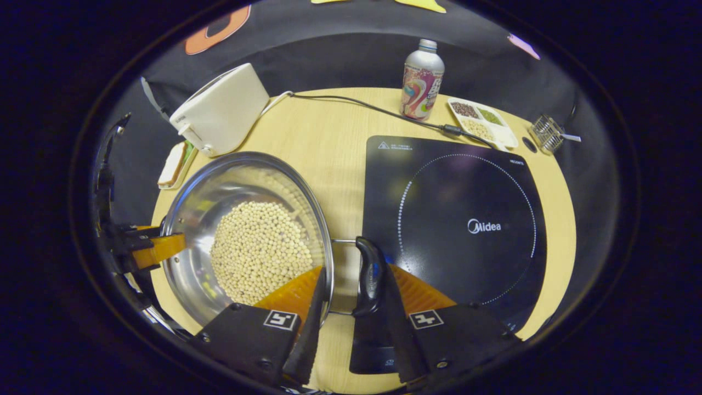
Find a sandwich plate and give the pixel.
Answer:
(174, 163)

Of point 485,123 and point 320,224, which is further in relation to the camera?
point 485,123

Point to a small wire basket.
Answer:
[548, 133]

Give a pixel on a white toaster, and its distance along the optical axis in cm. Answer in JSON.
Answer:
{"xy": [219, 109], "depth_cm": 19.8}

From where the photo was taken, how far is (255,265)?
0.185 m

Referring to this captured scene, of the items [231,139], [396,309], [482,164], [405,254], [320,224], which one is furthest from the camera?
[231,139]

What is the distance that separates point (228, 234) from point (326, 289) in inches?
7.15

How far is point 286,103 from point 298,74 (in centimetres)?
14.2

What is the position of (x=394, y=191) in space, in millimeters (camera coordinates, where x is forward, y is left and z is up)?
(196, -49, 12)

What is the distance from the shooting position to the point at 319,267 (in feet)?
0.465

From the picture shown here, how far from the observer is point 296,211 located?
207 millimetres

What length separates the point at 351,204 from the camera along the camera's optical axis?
0.790 feet

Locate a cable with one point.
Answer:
(374, 108)

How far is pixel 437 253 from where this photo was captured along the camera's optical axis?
0.161 meters

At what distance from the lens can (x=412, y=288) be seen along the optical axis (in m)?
0.099

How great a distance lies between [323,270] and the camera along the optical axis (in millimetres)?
132

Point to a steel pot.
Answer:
(192, 208)

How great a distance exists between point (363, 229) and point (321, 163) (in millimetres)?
152

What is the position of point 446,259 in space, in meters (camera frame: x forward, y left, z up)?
(0.156, -0.100, -0.070)

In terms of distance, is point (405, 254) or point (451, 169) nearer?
point (405, 254)

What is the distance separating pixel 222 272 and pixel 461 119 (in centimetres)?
52.9

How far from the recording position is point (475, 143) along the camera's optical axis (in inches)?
10.34

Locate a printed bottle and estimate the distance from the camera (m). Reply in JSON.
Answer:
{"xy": [421, 79], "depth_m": 0.204}
